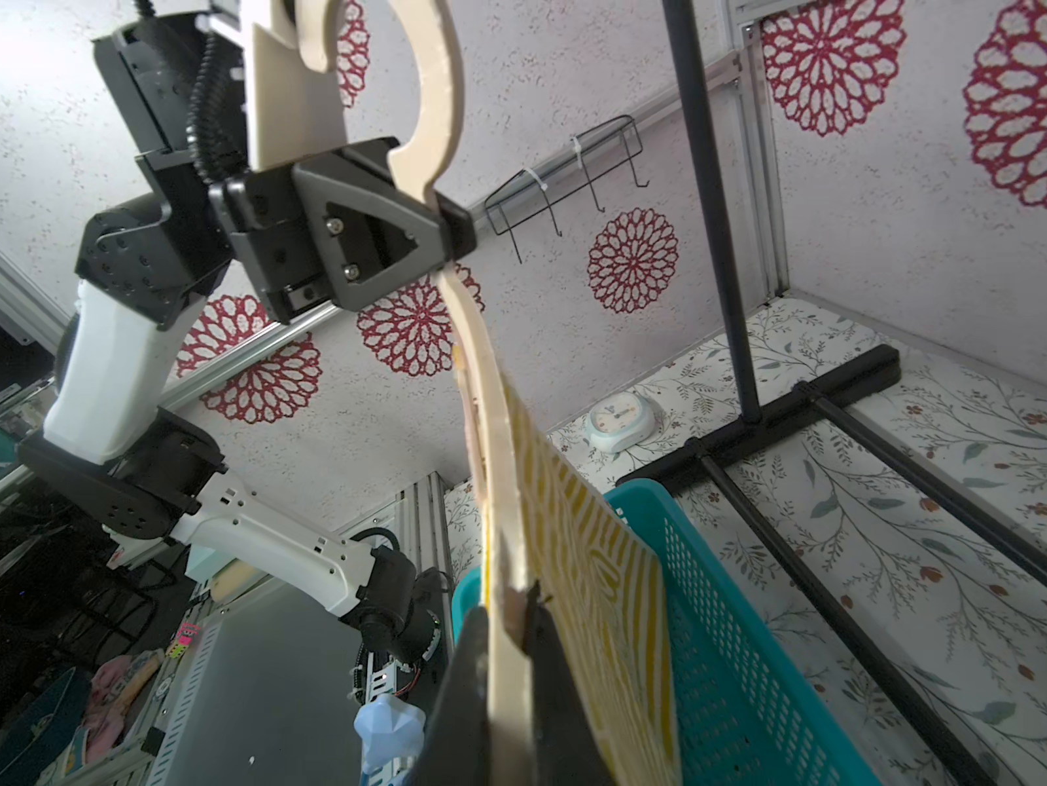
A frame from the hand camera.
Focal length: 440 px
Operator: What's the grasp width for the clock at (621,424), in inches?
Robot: About 4.4 inches, judging by the image.
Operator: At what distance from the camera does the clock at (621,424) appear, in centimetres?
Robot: It's roughly 69.5 centimetres from the lens.
